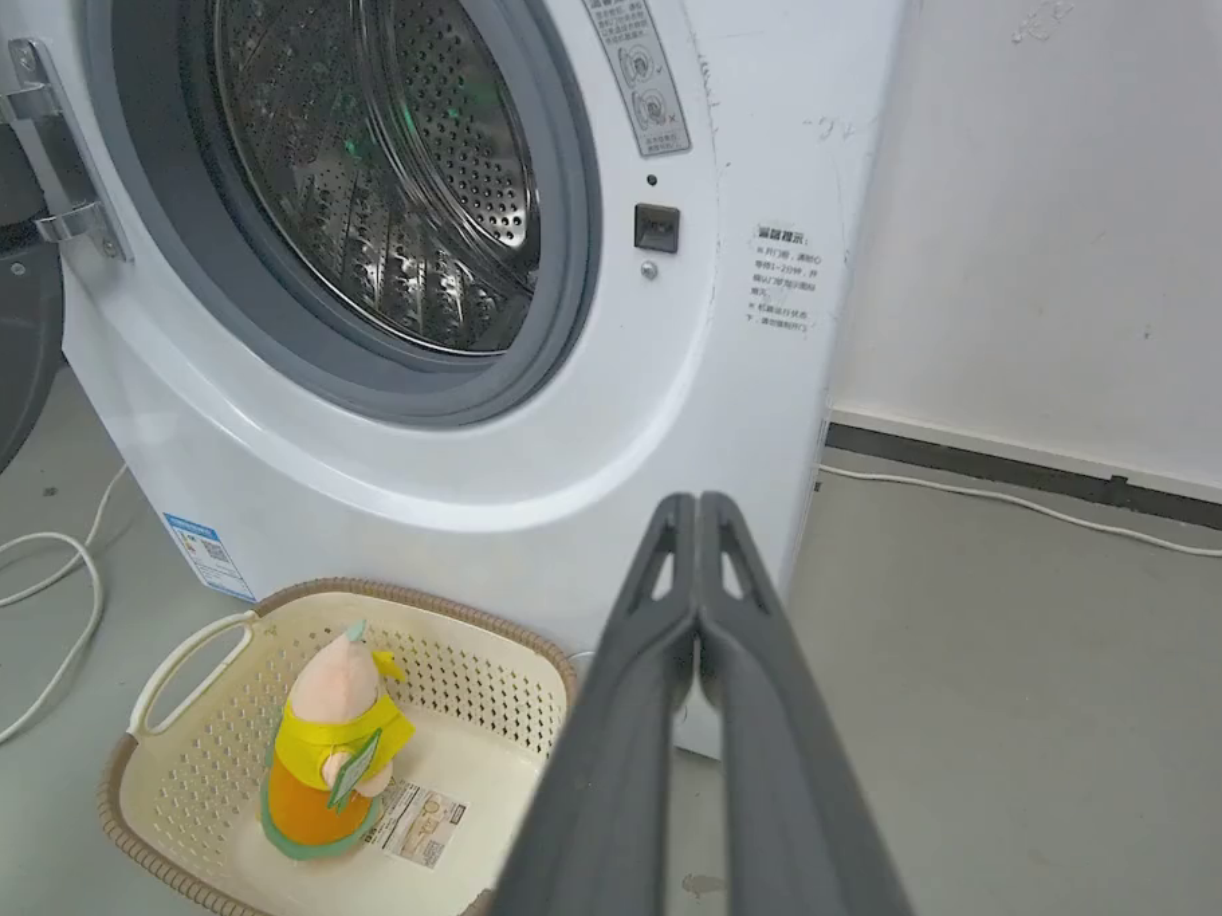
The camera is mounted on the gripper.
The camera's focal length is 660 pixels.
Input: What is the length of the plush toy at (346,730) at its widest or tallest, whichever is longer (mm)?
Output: 160 millimeters.
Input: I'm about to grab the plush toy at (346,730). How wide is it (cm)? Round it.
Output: 9 centimeters.
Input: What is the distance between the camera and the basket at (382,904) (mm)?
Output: 503 millimeters.
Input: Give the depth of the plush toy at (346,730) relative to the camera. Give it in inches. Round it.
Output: 19 inches.
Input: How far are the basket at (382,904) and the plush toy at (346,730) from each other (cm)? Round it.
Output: 15 centimeters.
